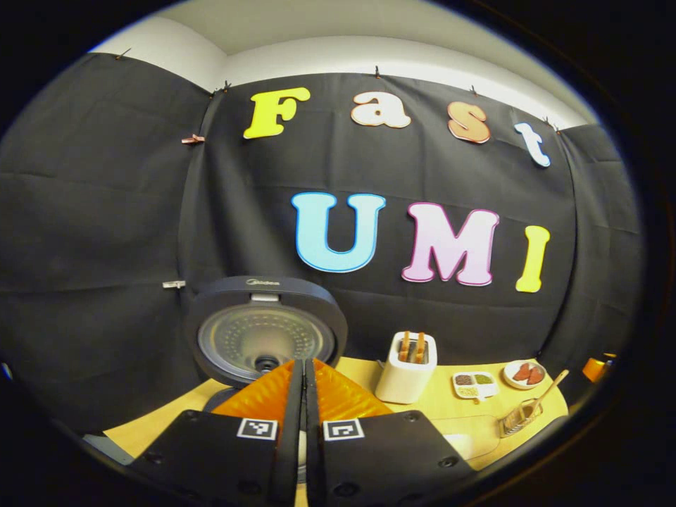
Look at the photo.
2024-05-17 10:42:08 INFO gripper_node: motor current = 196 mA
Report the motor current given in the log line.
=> 196 mA
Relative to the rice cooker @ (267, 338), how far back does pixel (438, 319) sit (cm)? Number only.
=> 40.4
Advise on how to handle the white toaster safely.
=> Hold it by its outer sides once it is cool, and keep clear of the slots on top.
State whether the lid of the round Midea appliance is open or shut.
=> Open
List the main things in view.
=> Gripper, open cooker, toaster, food dishes, table, wall letters, black curtain
